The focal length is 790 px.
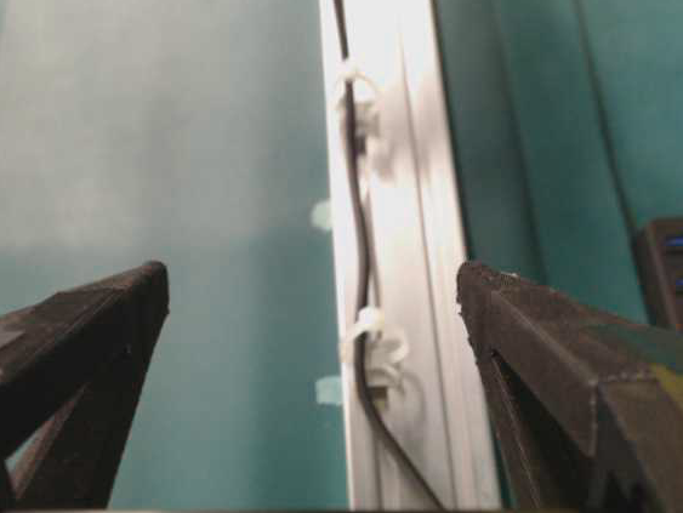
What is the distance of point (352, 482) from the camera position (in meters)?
0.312

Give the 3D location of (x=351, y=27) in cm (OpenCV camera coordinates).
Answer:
(0.5, -12.2, 42.1)

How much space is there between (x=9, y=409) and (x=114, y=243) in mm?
309

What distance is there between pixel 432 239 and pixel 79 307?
0.850 ft

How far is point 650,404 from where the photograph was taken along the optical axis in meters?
0.085

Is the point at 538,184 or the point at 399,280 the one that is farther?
the point at 538,184

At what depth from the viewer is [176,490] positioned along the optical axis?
0.335 metres

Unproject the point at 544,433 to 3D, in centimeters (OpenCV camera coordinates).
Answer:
(3.2, 2.8, 12.4)

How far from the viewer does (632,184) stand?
40.4cm

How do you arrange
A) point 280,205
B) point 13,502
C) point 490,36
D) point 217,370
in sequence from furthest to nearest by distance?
point 490,36, point 280,205, point 217,370, point 13,502

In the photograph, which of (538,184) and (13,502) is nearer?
(13,502)

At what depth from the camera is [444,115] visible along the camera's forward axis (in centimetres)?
40.1

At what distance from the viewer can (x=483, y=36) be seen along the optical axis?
450 millimetres

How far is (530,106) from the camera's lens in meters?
0.428

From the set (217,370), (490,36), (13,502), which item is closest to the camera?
(13,502)

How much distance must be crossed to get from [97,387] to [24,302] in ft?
0.887

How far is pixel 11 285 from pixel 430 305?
0.202 meters

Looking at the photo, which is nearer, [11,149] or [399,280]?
[399,280]

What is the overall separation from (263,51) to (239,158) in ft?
0.239

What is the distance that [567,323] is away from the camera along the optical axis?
11.3 centimetres

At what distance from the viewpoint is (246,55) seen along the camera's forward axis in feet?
1.462

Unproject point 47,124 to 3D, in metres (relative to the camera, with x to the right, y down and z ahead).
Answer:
(-0.159, -0.072, 0.424)

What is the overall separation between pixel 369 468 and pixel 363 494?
0.010 metres
